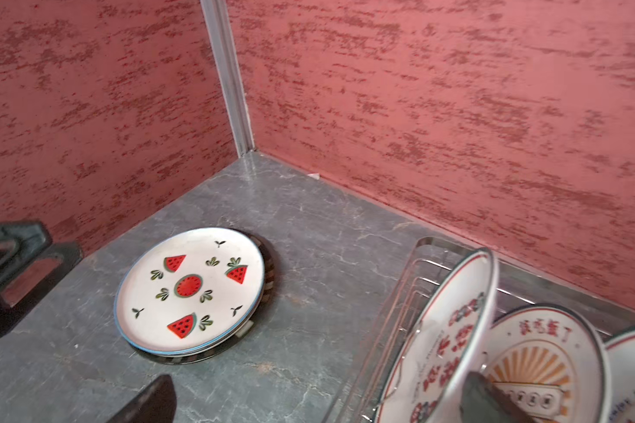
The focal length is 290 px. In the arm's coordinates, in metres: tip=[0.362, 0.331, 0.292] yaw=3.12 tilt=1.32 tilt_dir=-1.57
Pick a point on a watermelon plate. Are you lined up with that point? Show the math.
Watermelon plate: at (191, 297)
Spot straight below the gripper: below the picture
Gap right in the picture ≈ -0.190 m
Gap up in the picture ≈ 0.215 m
Picture right, in the arm's axes = (cos(yaw), sin(yaw)) = (cos(3.12), sin(3.12)) = (-1.000, 0.022)
Picture up, in the arm's axes = (-sin(yaw), cos(yaw)) = (-0.022, -1.000)
Move = gap right * picture right + gap up * picture up = -0.190 * (-1.000, 0.022) + 0.215 * (-0.022, -1.000) = (0.185, -0.219) m
Goal = tip + move = (0.362, 0.331) + (0.185, -0.219) = (0.547, 0.112) m
Distance to move = sqrt(0.185^2 + (-0.219)^2) = 0.287 m
Lined up (within 0.02 m)? 0.287 >= 0.02, so no
